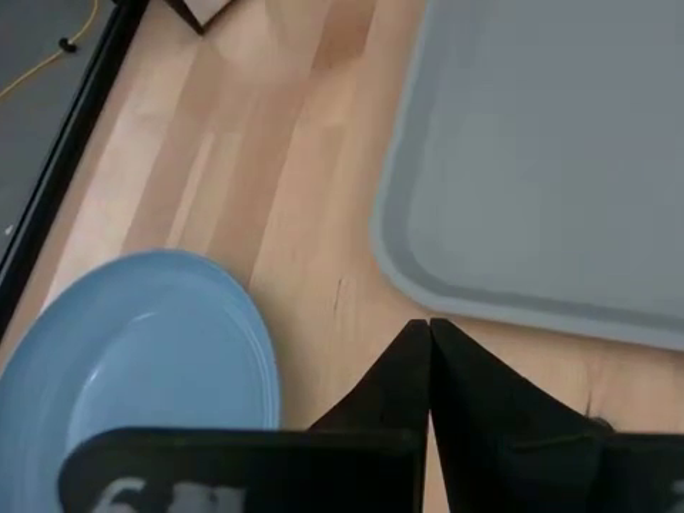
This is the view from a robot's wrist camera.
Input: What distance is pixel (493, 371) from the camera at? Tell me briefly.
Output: The z-distance from the camera to pixel (493, 371) is 7.4 centimeters.
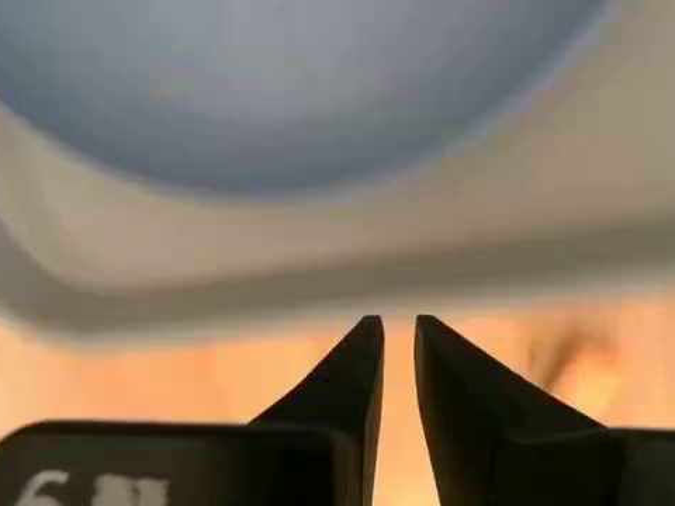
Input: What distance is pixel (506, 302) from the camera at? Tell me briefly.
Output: The z-distance from the camera to pixel (506, 302) is 14.4 centimeters.
